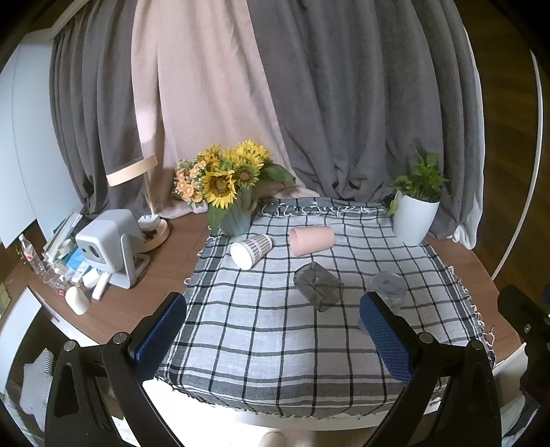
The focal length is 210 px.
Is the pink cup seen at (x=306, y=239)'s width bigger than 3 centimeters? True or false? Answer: True.
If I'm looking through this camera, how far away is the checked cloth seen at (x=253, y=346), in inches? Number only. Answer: 13.8
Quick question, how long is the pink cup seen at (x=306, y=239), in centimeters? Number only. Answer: 12.0
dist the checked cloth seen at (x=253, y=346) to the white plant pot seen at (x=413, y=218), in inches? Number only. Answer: 20.4
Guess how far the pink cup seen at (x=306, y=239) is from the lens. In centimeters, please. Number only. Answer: 51.9
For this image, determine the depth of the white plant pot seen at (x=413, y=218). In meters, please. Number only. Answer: 0.496
